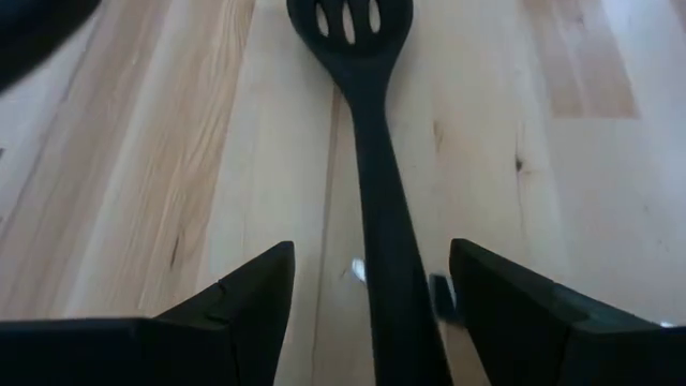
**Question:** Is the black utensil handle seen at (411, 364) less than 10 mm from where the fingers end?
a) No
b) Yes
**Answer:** a) No

